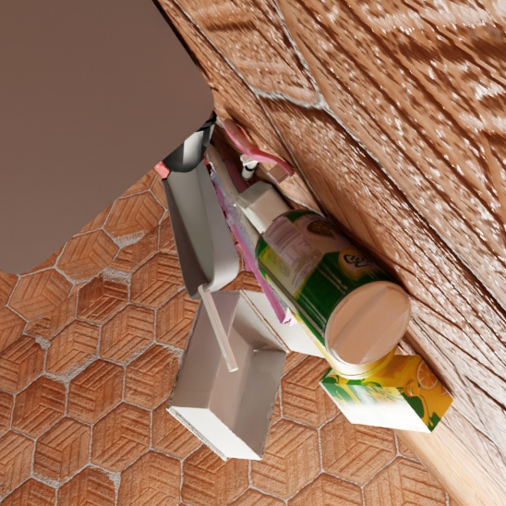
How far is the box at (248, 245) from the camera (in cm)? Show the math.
Edges: (208, 146), (285, 324)
True size ≈ 21.4 cm
Size in the image = √((285 − 208)² + (324 − 146)²) = 194 px
Focal length ≈ 850 px
Distance = focal length × true size / size in the image = 850 × 21.4 / 194 = 93.8 cm
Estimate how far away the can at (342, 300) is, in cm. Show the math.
Edges: (277, 216), (389, 353)
True size ≈ 12.9 cm
Size in the image = √((389 − 277)² + (353 − 216)²) = 177 px
Distance = focal length × true size / size in the image = 850 × 12.9 / 177 = 61.9 cm
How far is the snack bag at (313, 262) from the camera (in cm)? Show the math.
Edges: (239, 193), (393, 347)
True size ≈ 21.7 cm
Size in the image = √((393 − 239)² + (347 − 193)²) = 218 px
Distance = focal length × true size / size in the image = 850 × 21.7 / 218 = 84.6 cm
